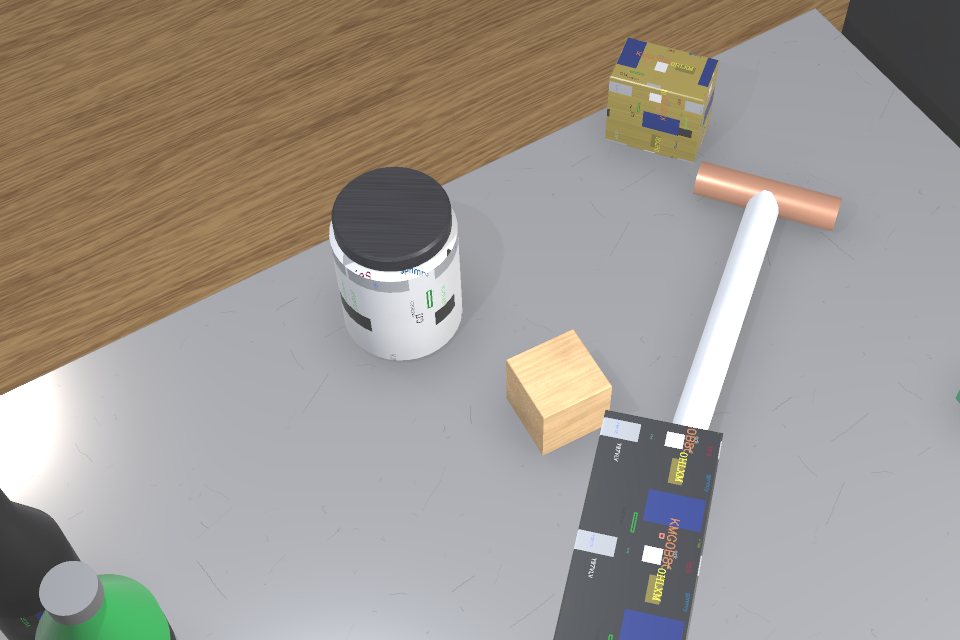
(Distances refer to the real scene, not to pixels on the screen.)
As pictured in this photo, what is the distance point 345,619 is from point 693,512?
37.4cm

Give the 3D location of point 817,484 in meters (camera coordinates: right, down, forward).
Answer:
(0.232, 0.113, 0.981)

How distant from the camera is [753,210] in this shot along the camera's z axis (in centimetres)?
108.3

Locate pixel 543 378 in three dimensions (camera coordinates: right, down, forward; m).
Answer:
(0.043, 0.040, 0.971)

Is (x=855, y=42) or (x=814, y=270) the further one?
(x=855, y=42)

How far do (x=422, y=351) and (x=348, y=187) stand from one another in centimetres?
13.6

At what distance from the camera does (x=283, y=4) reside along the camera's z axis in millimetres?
2272

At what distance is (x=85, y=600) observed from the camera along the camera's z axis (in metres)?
0.724

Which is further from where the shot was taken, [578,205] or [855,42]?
[855,42]

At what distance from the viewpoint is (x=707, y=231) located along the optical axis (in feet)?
3.618

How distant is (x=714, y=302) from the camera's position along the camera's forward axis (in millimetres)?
1044

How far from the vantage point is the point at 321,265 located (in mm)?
1093

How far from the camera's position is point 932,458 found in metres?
0.990

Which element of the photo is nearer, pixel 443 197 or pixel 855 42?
pixel 443 197

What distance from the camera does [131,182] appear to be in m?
2.077

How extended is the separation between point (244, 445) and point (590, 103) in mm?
1252

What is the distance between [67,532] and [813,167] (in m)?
0.630
